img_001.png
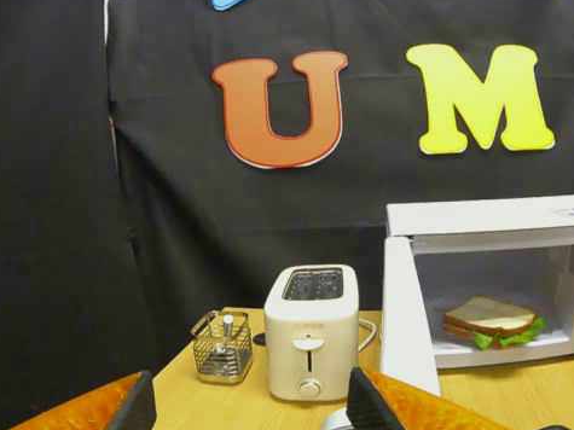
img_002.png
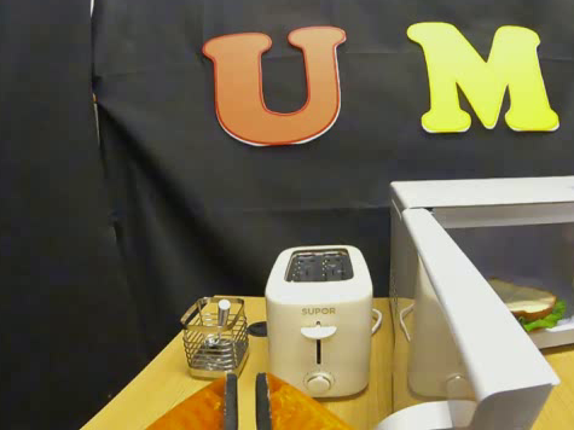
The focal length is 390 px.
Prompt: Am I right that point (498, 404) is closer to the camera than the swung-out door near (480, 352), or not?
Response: yep

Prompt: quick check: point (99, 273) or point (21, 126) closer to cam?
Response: point (21, 126)

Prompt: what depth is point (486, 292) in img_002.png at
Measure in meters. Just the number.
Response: 0.168

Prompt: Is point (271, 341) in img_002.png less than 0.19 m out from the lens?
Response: nope

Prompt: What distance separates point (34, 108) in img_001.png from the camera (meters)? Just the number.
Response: 0.609

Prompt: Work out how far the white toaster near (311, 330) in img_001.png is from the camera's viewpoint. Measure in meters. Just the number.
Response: 0.423

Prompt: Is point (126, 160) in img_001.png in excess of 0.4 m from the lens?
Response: yep

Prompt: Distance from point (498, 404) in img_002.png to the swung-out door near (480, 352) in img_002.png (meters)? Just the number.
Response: 0.028

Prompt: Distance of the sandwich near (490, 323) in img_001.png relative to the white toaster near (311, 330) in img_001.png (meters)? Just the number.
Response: 0.265

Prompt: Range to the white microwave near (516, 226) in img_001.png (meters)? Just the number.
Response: 0.413

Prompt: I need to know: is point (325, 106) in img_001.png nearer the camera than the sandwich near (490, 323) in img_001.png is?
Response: nope

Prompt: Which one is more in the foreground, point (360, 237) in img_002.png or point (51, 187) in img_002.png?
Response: point (51, 187) in img_002.png

